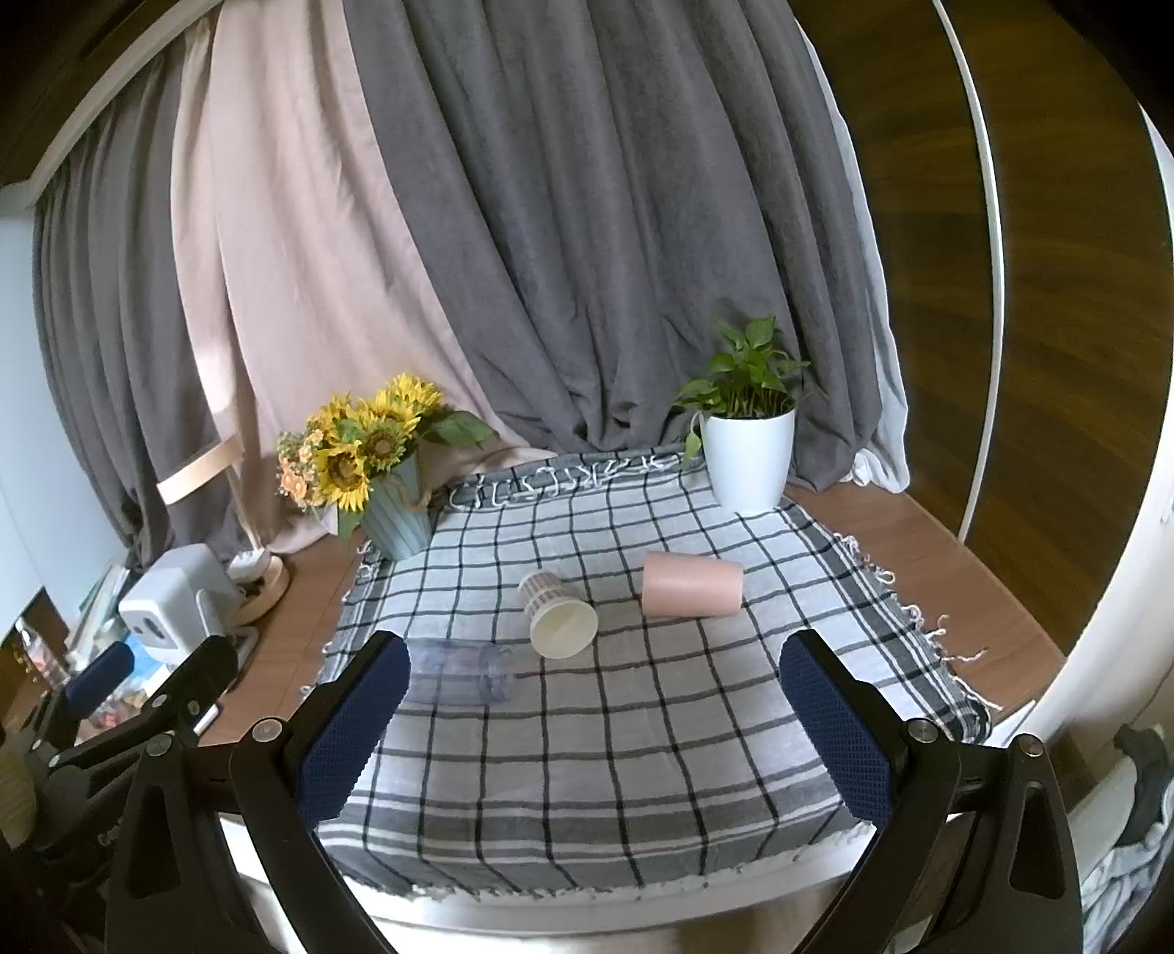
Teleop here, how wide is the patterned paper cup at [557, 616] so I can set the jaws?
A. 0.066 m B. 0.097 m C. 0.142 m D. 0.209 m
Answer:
A
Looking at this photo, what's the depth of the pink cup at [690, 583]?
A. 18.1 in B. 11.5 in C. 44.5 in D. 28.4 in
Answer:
A
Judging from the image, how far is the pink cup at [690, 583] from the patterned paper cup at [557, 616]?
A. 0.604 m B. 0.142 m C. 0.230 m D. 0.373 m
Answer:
B
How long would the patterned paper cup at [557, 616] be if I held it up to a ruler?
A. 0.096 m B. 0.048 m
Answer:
A
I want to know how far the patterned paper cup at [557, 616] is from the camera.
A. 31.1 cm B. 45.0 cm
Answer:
B
